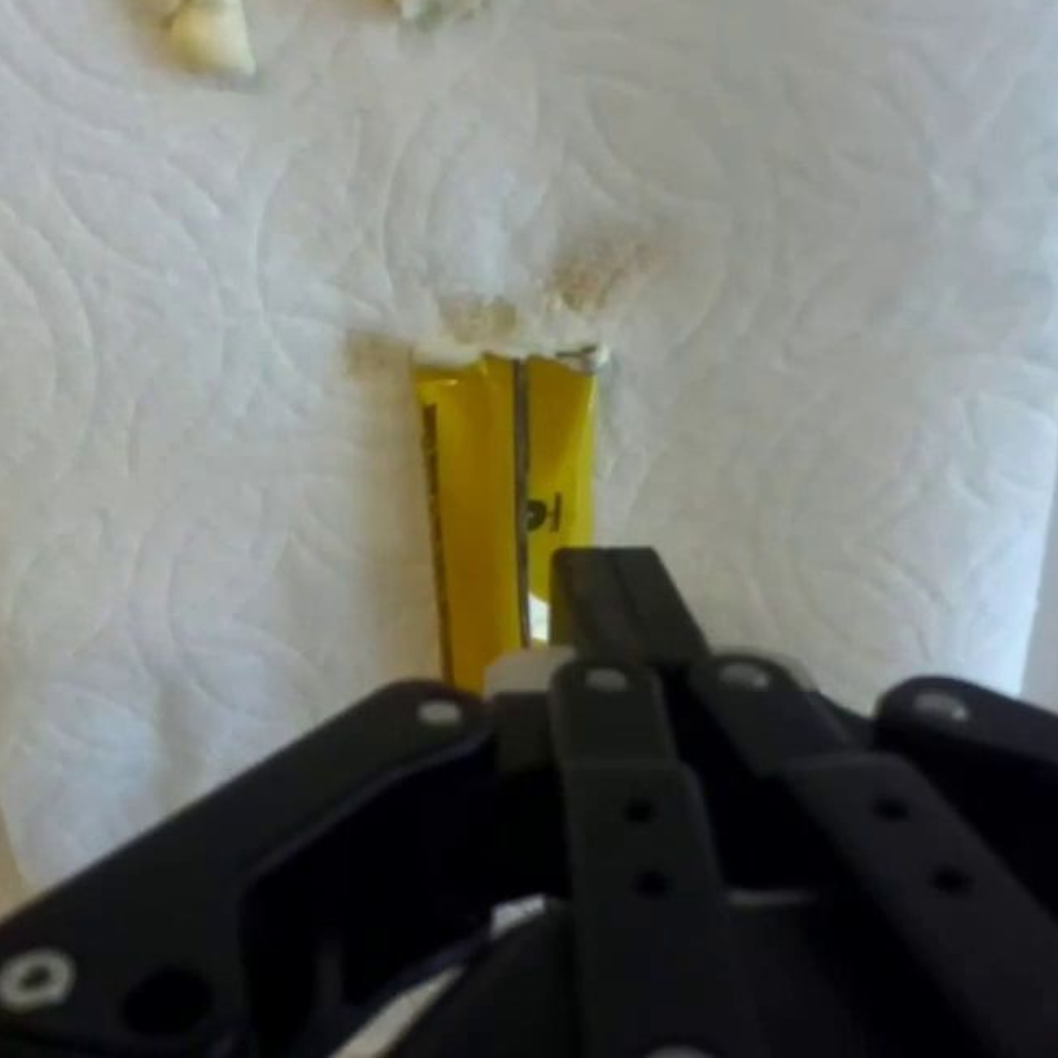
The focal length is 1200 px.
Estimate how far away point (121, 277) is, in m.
0.177
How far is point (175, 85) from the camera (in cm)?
16.7
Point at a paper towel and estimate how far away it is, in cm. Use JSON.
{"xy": [128, 373], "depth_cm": 18.3}
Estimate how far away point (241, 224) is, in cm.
17.5
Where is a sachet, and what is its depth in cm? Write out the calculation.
Location: (479, 519)
Endpoints: (432, 527), (592, 514)
Size in the image = √((592 − 432)² + (527 − 514)²) = 161 px
True size ≈ 2.5 cm
Distance = focal length × true size / size in the image = 1200 × 2.5 / 161 = 18.6 cm
